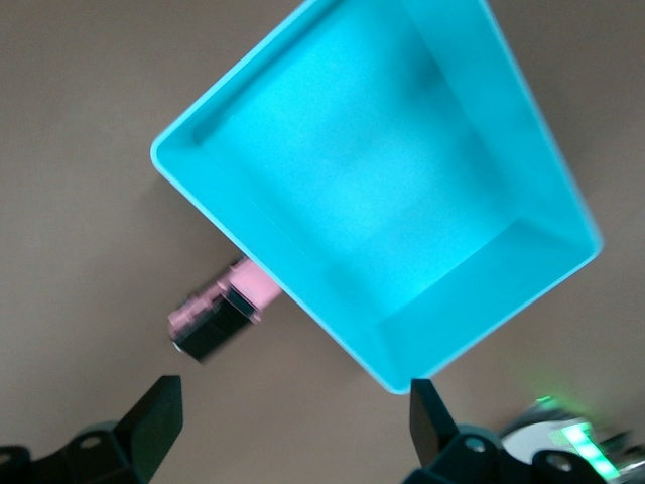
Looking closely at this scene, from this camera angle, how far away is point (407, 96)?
36.9cm

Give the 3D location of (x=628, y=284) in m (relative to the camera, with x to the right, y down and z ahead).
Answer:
(0.404, 0.055, 0.514)

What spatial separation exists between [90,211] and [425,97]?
0.34 m

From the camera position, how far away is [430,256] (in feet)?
1.46

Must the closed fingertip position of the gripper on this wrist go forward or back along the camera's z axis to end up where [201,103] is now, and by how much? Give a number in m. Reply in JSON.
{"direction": "forward", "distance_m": 0.087}

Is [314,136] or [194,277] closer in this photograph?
[314,136]

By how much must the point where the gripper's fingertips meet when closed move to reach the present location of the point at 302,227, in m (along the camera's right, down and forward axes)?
(-0.012, -0.077, 0.244)

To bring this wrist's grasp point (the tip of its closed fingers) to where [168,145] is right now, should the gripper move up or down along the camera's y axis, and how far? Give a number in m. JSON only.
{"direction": "up", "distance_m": 0.133}

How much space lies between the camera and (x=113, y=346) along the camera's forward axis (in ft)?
1.41

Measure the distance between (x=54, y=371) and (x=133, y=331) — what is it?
0.10 metres

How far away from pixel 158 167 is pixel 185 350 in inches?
8.16

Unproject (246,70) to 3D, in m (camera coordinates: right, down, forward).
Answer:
(-0.057, -0.126, 0.282)

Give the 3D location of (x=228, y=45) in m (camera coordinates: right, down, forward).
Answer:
(-0.083, -0.169, 0.331)

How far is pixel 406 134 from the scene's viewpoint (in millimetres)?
384

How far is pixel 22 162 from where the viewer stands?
342 mm

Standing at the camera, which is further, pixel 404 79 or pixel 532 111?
pixel 404 79

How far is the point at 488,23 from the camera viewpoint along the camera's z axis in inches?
10.51

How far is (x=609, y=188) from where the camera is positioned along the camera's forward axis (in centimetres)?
44.8

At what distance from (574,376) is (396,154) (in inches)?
17.64

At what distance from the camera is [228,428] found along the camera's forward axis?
50.1 centimetres

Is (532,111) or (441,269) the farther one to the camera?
(441,269)

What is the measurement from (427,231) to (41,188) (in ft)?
1.25

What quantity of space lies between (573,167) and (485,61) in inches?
8.32

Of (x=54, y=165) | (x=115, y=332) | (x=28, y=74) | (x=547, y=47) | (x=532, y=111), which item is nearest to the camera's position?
(x=532, y=111)

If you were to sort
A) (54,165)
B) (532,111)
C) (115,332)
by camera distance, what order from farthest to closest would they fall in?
1. (115,332)
2. (54,165)
3. (532,111)

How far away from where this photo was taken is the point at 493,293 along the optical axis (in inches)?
15.62

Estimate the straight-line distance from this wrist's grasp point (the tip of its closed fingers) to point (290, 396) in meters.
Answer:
0.36
